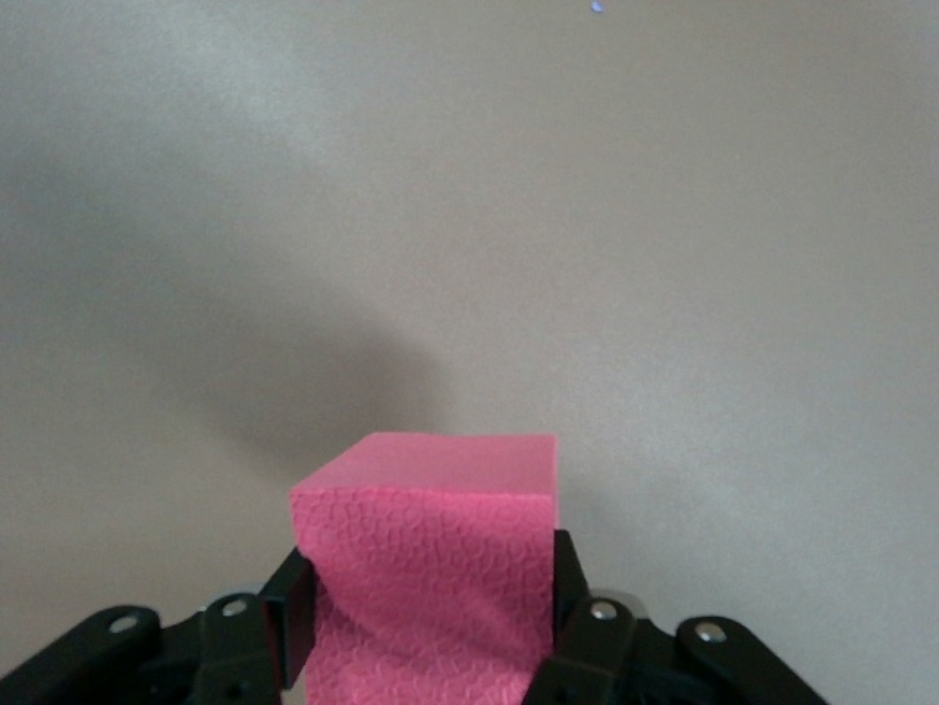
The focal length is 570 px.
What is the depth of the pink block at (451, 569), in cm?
12.9
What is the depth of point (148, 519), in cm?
25.9
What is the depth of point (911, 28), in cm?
26.2
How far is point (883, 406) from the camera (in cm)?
28.0
